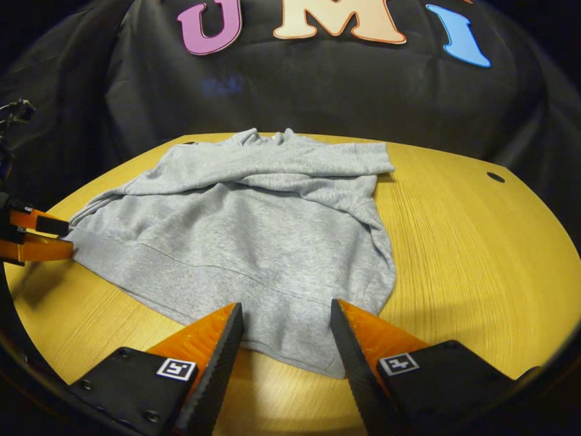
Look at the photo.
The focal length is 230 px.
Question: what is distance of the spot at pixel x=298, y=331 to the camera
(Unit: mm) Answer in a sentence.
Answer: The z-distance from the camera to the spot at pixel x=298, y=331 is 132 mm.

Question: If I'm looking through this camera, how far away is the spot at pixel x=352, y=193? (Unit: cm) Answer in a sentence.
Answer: The distance between the lens and the spot at pixel x=352, y=193 is 26.3 cm.

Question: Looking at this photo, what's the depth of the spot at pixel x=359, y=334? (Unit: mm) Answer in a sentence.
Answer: The camera sees the spot at pixel x=359, y=334 at a depth of 97 mm.

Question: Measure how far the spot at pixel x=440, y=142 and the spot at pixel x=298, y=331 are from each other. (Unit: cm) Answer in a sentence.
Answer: In the real scene, the spot at pixel x=440, y=142 and the spot at pixel x=298, y=331 are separated by 67.0 cm, point to point.

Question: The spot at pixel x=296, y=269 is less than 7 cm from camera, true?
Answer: No

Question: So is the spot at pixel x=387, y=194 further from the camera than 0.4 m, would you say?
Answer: No

